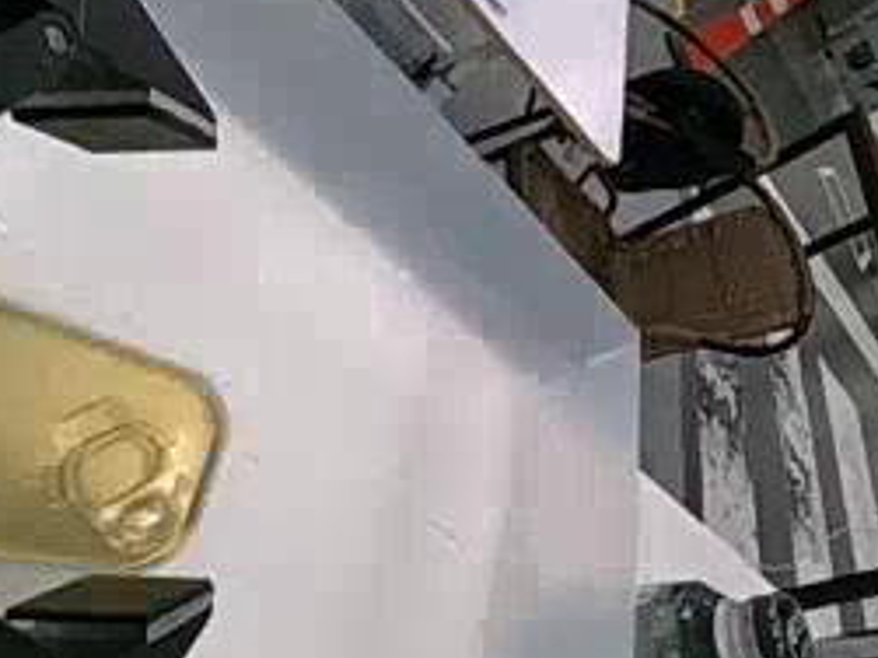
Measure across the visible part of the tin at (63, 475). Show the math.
Actual size: about 7.9 cm
Edges: (58, 566), (74, 325)
Size in the image = sqrt((74 - 58)^2 + (566 - 325)^2) = 242 px
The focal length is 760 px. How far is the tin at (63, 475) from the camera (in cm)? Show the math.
Distance = focal length * actual size / size in the image = 760 * 7.9 / 242 = 24.8 cm
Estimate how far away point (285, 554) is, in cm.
29.8
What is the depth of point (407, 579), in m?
0.343
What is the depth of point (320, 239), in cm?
37.6
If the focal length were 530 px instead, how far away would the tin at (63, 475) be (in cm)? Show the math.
Distance = focal length * actual size / size in the image = 530 * 7.9 / 242 = 17.3 cm
